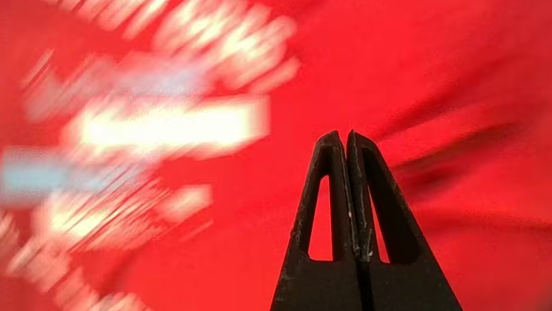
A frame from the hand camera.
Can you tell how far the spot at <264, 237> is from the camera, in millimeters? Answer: 197 millimeters
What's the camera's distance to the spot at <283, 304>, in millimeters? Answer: 75 millimeters
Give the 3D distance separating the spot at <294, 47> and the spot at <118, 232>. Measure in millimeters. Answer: 135 millimeters
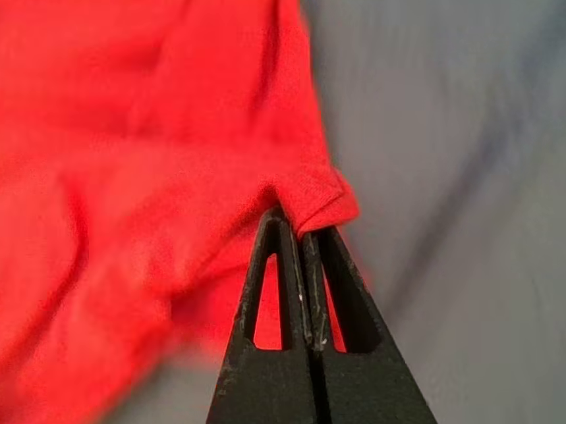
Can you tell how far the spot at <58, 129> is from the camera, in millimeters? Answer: 221 millimeters
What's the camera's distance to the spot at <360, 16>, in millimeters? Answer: 236 millimeters
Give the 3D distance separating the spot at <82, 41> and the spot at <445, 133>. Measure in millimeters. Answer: 195 millimeters
